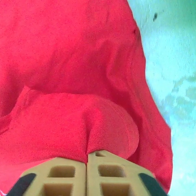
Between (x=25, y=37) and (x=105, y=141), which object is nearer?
(x=105, y=141)

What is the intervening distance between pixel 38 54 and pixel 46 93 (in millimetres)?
52

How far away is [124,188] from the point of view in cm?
6.1

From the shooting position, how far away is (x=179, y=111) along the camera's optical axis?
0.206 meters

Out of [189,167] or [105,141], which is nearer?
[105,141]

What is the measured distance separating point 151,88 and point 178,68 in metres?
0.039

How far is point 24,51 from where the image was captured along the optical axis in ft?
0.674

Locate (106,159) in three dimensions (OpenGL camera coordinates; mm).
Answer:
(4, -29, -76)

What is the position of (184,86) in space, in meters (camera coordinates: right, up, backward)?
(0.105, 0.014, -0.202)

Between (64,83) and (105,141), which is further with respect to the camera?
(64,83)

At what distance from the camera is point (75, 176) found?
0.062 metres

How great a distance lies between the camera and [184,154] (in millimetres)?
212

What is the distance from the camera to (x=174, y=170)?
21.5cm

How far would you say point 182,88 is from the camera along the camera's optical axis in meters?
0.203

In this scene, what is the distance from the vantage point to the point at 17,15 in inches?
7.92

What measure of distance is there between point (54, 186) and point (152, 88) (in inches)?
6.87

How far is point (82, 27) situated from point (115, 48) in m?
0.049
